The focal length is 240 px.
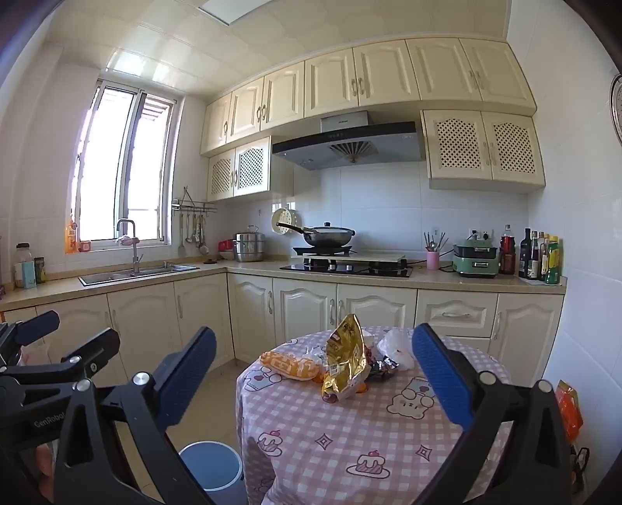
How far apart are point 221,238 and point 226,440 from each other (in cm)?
177.0

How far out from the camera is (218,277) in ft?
4.970

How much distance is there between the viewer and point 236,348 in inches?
64.35

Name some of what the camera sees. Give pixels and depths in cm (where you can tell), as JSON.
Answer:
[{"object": "round table", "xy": [349, 439], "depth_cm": 27.0}, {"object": "white plastic bag", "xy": [396, 345], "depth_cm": 48.0}, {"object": "wok", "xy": [328, 235], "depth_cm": 146.7}, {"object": "gold foil bag", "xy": [345, 359], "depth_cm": 40.6}, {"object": "orange wrapper", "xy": [289, 365], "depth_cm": 43.8}, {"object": "sink", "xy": [136, 272]}]

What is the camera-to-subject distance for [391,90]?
1.089m

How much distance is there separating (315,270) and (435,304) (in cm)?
67.4

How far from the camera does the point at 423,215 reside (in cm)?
149.1

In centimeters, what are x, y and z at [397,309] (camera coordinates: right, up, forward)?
(40.3, -23.5, 107.7)

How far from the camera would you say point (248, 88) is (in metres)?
1.575

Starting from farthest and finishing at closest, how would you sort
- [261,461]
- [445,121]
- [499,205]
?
[499,205], [445,121], [261,461]

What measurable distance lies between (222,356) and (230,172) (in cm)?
148.3

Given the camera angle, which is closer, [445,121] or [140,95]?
[445,121]

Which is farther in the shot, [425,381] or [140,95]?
[140,95]

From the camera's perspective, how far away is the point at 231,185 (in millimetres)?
1876

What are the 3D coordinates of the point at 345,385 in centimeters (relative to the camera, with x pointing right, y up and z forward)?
(5.2, -20.1, 34.5)

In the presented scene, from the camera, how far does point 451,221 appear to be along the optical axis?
1401 mm

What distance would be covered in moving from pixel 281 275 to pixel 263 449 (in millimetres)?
1129

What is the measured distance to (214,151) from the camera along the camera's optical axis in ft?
6.110
